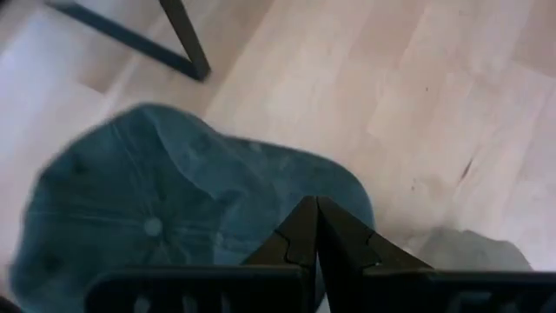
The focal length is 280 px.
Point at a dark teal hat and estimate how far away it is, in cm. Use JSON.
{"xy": [174, 217], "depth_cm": 21.9}
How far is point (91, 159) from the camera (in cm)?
22.1
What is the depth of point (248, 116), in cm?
26.3
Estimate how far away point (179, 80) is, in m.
0.269
